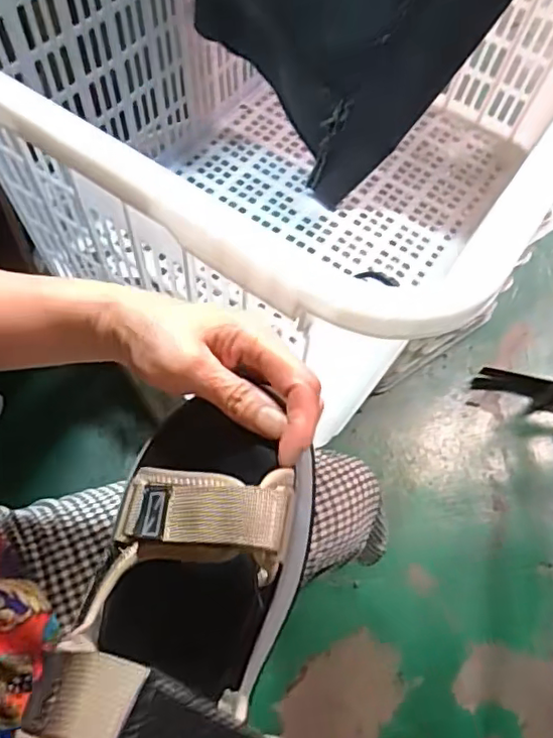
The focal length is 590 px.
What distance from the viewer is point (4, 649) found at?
367 mm

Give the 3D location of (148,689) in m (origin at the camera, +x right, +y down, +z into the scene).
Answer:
(-0.042, 0.102, 0.193)

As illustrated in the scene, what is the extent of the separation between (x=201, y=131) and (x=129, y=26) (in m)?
0.23

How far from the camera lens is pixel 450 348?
45.13 inches

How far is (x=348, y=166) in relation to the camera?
85.0cm

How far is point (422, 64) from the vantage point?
0.69 m

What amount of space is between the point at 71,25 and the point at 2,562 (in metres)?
0.57

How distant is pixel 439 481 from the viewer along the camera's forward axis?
103.4cm

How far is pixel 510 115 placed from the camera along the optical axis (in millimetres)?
968

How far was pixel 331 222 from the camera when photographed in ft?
2.94

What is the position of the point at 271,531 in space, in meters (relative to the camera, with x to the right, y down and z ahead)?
(-0.003, 0.070, 0.260)

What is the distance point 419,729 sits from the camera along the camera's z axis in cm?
87.4

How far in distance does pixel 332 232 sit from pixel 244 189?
16.3 cm

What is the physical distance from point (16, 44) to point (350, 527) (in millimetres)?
597

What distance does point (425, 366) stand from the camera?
111.5 cm

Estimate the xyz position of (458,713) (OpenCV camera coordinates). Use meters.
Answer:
(0.258, 0.486, 0.875)

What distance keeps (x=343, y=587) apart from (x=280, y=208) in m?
0.61
